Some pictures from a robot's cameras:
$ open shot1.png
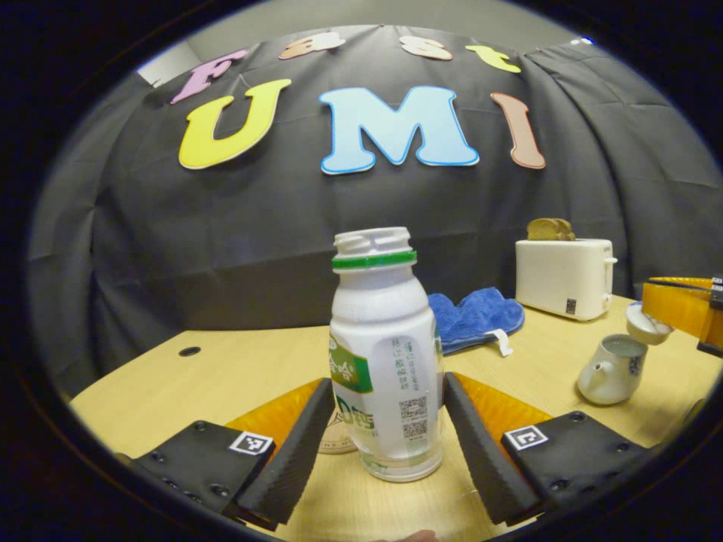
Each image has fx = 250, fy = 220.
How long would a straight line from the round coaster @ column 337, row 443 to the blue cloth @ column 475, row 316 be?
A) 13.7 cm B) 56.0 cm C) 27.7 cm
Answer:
C) 27.7 cm
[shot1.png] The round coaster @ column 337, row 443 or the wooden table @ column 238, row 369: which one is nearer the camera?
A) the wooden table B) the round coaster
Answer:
B) the round coaster
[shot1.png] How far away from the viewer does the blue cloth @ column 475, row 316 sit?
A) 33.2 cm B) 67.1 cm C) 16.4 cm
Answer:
A) 33.2 cm
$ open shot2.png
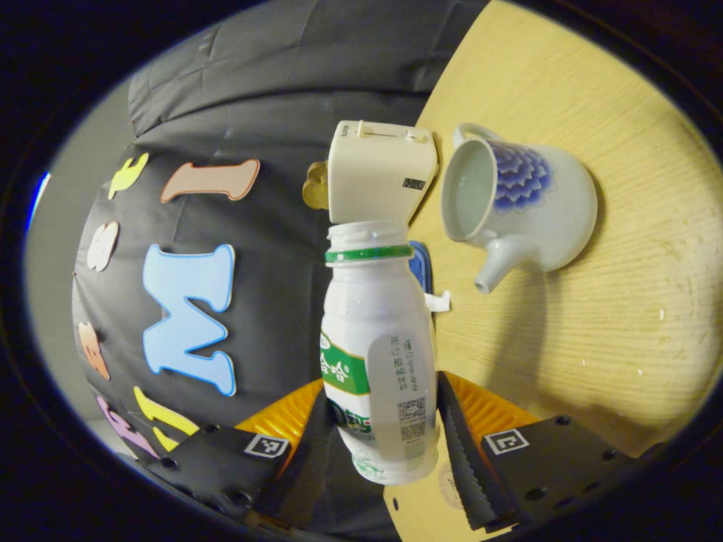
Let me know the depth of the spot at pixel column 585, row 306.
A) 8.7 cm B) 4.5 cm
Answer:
A) 8.7 cm
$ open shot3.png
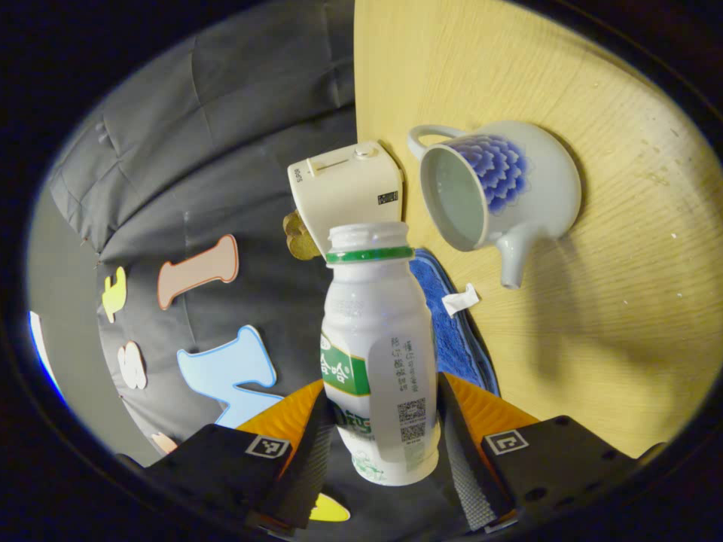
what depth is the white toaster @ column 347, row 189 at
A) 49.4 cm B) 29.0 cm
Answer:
B) 29.0 cm
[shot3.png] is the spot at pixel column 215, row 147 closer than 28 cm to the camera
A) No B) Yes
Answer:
A) No
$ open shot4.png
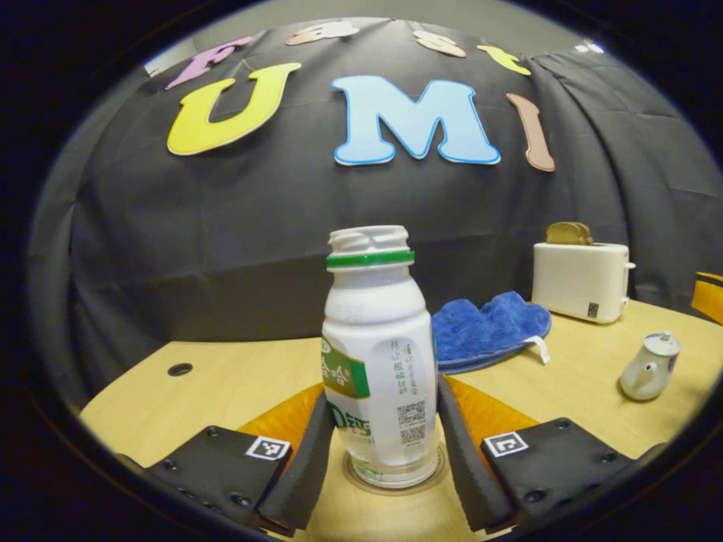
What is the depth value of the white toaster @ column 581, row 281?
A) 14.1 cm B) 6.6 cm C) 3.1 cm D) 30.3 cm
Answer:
D) 30.3 cm
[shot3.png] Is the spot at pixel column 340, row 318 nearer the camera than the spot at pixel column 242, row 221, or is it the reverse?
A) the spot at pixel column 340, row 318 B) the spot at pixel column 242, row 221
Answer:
A) the spot at pixel column 340, row 318
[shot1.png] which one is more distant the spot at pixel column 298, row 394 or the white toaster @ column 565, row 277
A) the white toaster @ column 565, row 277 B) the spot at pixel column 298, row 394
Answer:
A) the white toaster @ column 565, row 277
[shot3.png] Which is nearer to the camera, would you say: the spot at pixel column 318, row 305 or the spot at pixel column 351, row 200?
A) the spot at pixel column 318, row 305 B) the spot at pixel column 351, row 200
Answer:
B) the spot at pixel column 351, row 200
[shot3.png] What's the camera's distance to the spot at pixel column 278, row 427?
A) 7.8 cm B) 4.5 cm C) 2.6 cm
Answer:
A) 7.8 cm
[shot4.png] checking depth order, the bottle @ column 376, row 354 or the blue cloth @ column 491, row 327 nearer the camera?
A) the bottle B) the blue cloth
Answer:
A) the bottle
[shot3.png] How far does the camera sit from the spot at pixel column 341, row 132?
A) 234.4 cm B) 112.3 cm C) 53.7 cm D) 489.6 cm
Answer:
C) 53.7 cm
